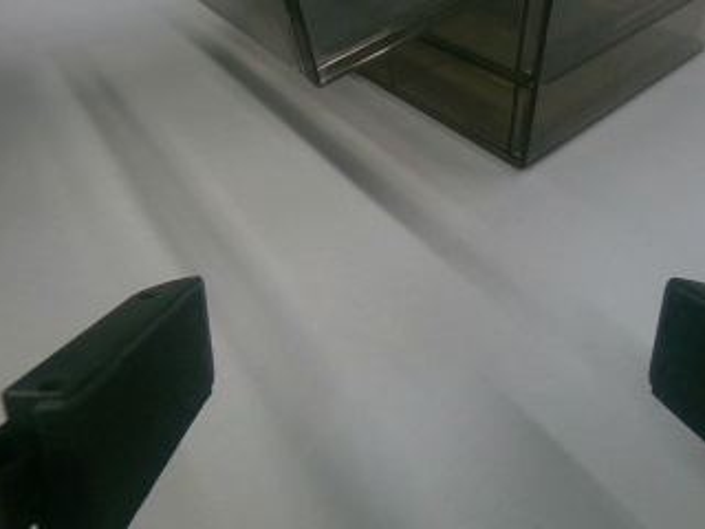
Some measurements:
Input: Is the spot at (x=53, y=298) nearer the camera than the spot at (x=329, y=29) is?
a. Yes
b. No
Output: b
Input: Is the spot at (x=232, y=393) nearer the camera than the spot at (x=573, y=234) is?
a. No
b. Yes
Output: b
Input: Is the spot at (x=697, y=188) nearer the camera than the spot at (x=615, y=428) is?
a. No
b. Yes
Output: a
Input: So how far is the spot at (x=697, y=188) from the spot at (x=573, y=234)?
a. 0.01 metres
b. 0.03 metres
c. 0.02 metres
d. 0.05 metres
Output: d
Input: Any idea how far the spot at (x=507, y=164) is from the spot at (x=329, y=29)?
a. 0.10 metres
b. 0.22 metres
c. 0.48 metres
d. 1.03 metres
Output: a
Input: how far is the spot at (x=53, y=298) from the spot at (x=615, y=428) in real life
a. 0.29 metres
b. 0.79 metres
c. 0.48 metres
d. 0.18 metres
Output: d
